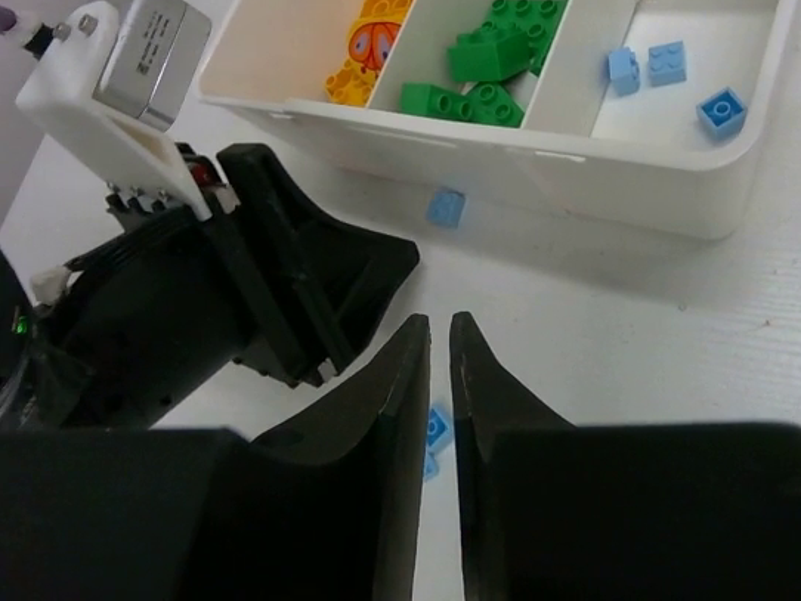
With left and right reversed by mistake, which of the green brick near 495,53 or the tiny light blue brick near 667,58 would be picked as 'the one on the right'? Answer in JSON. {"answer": "the green brick"}
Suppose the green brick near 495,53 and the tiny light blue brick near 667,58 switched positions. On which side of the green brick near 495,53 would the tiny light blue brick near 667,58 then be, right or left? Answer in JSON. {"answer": "left"}
